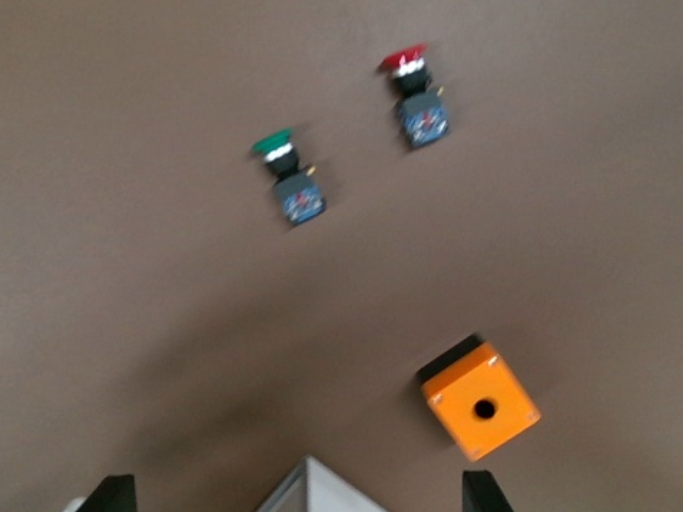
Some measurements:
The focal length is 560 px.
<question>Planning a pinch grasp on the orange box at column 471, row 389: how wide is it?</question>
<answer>roughly 7.6 cm</answer>
